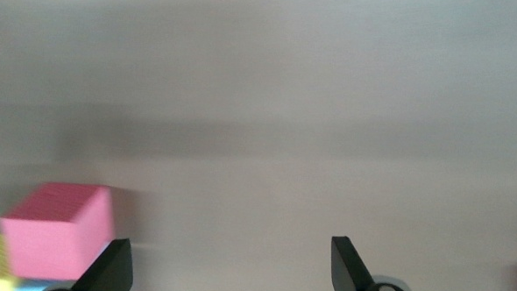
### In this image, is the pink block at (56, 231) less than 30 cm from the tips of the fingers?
yep

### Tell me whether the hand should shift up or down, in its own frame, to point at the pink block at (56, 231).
down

